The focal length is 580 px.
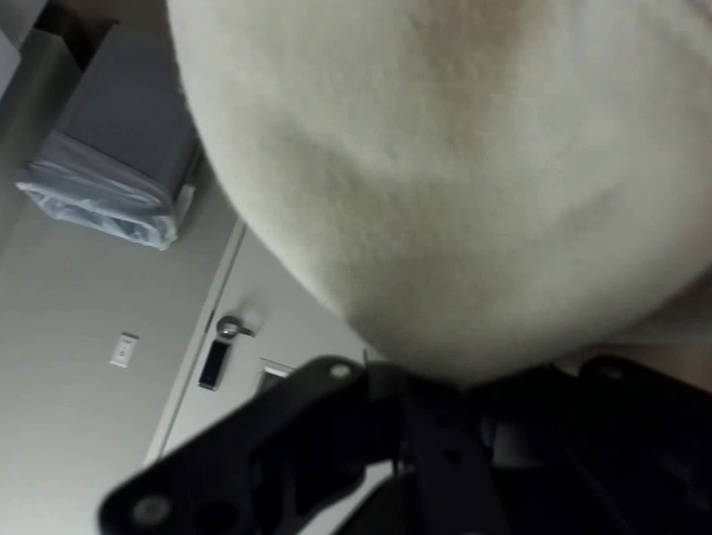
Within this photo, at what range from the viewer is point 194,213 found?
231.8cm

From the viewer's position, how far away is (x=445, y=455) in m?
0.089

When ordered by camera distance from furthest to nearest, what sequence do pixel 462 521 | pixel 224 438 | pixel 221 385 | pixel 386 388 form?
pixel 221 385 > pixel 386 388 > pixel 224 438 > pixel 462 521

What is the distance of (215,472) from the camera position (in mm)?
90

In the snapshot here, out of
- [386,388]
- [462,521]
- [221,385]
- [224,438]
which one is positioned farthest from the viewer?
[221,385]

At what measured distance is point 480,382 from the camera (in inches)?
4.76

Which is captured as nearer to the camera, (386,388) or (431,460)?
(431,460)

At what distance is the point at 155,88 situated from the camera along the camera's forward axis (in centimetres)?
229.5

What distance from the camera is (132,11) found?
2.183m

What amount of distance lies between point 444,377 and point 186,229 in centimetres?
228.0

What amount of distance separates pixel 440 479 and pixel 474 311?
0.042 meters

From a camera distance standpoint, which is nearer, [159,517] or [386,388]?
[159,517]

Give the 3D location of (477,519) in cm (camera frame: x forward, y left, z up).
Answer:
(7.4, -1.5, -3.2)

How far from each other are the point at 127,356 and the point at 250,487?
7.016ft

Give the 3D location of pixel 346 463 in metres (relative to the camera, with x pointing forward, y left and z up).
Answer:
(0.123, 0.002, -0.041)

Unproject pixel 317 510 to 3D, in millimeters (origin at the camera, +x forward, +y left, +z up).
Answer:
(113, 8, -47)

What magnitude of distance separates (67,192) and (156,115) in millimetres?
463

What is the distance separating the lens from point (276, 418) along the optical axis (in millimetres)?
103

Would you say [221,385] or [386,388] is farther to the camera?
[221,385]

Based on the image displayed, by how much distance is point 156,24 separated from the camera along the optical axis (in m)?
2.234

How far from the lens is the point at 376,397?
12.1cm
